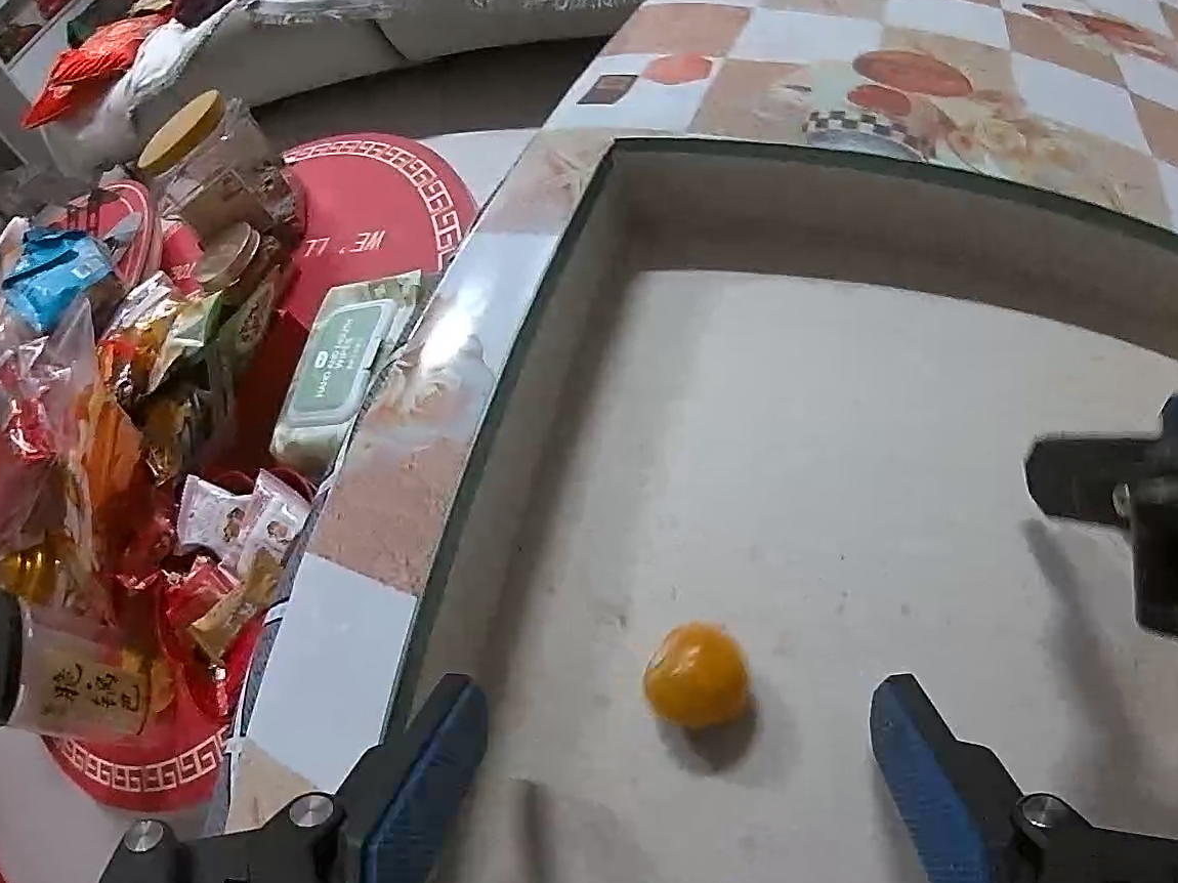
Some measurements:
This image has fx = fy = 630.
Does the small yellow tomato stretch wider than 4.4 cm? no
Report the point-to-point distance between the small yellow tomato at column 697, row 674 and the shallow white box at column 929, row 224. about 14.4 cm
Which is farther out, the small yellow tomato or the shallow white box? the shallow white box
